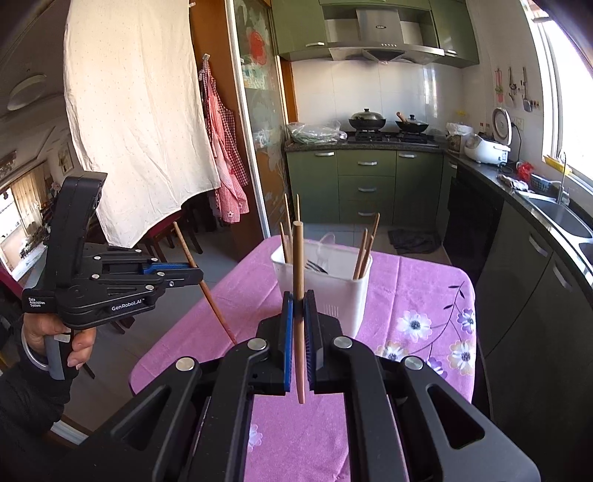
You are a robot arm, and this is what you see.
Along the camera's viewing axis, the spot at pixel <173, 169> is 1.072 meters out.
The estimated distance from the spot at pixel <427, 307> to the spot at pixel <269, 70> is 1.794 meters.
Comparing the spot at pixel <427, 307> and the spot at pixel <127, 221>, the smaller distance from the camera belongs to the spot at pixel <427, 307>.
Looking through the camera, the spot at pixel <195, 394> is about 0.062 meters away.
